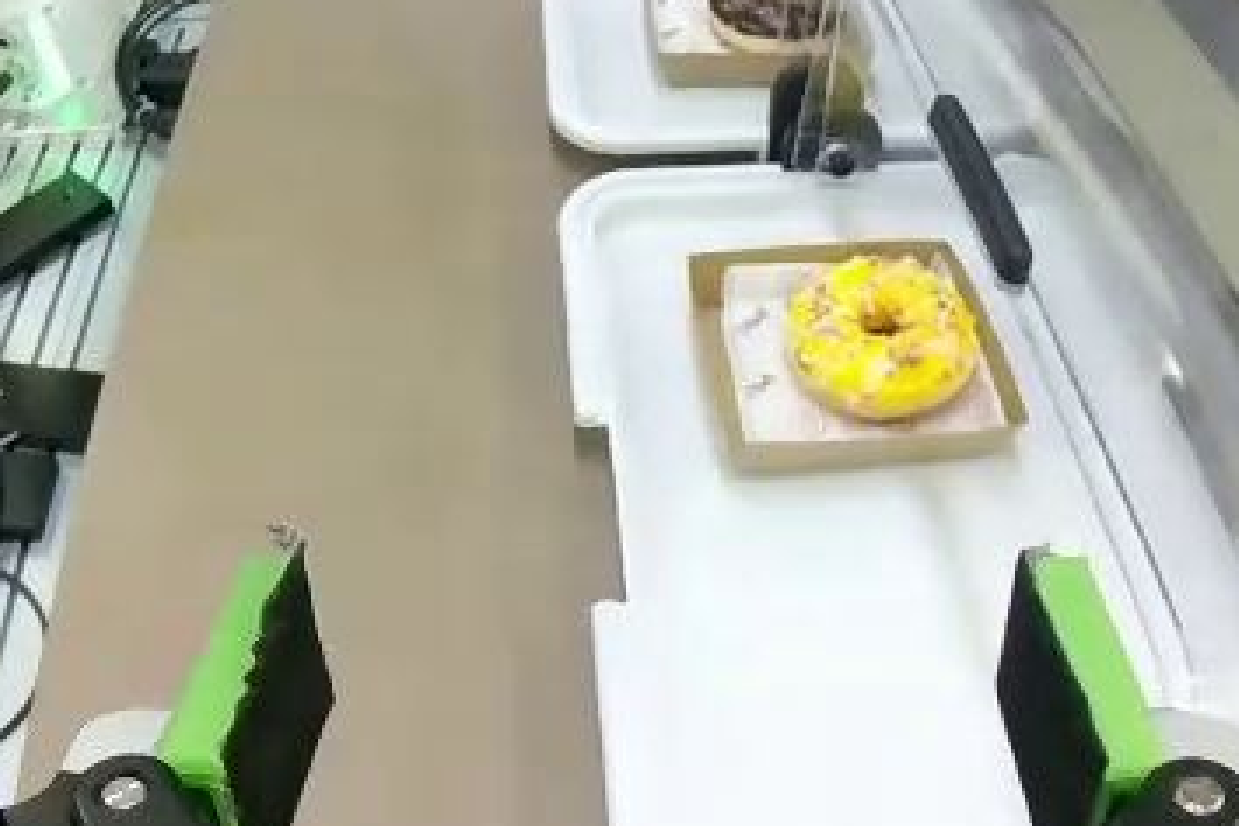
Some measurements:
### Jaw opening for the yellow donut located at (887, 348)? A rough figure will do. Don't use digits.
four inches

